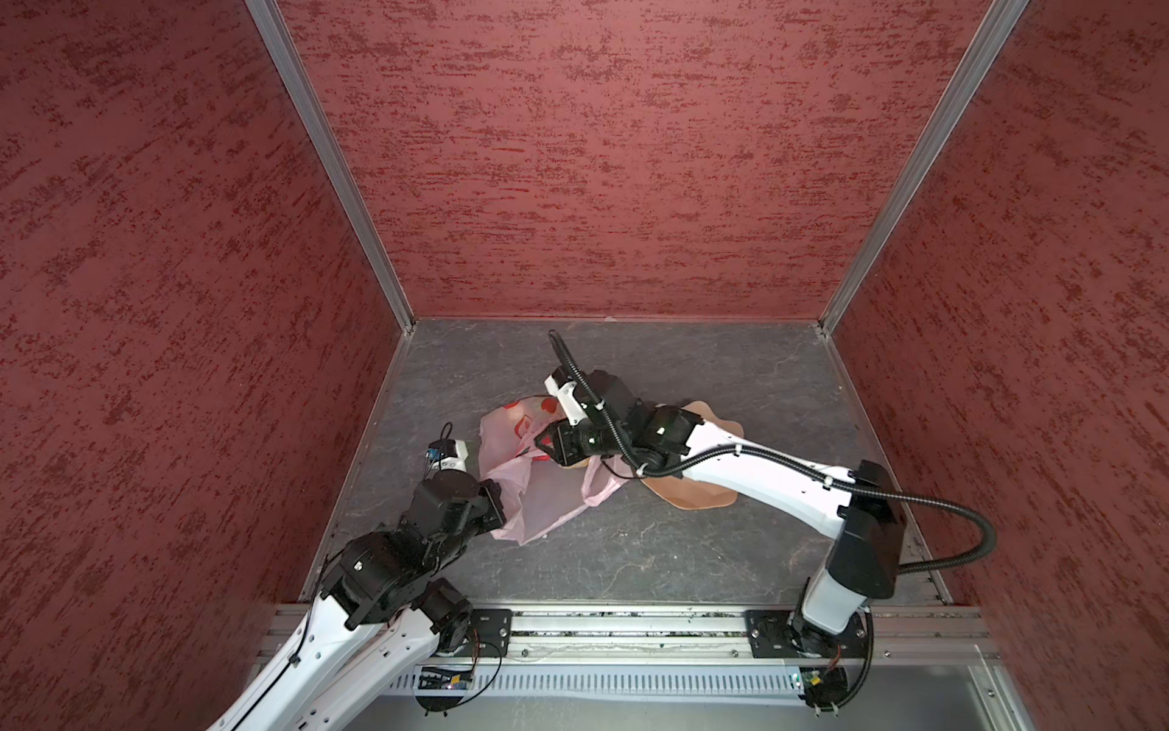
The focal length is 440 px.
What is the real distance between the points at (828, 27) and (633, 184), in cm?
41.6
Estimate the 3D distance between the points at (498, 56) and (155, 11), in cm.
44.9
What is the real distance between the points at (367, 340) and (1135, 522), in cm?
136.5
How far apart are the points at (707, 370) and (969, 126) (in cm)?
69.0
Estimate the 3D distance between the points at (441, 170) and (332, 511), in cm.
76.2
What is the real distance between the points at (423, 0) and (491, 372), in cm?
73.8
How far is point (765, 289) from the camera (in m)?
1.186
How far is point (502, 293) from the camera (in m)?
1.203
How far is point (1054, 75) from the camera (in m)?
0.662
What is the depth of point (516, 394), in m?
1.082
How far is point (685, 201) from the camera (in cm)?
98.2
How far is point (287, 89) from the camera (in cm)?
79.1
